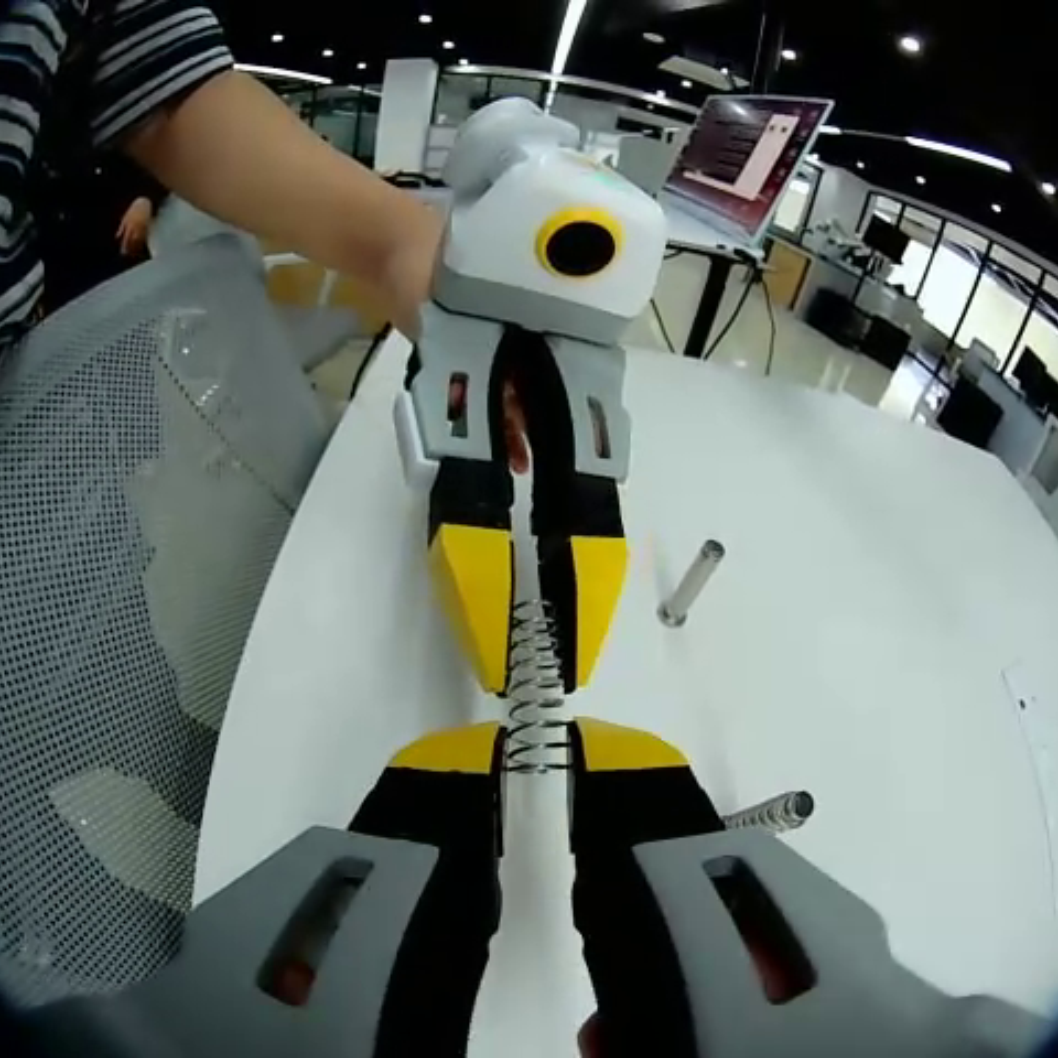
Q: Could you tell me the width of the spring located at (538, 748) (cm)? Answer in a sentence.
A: Side to side, the width of the spring located at (538, 748) is about 1.6 cm.
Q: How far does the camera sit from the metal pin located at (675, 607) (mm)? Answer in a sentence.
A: The metal pin located at (675, 607) appears at a camera distance of 237 mm.
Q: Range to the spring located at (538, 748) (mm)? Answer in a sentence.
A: The spring located at (538, 748) is at a depth of 119 mm.
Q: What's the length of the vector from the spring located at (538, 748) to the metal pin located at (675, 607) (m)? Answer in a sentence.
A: In the real scene, the spring located at (538, 748) and the metal pin located at (675, 607) are separated by 0.142 m, point to point.
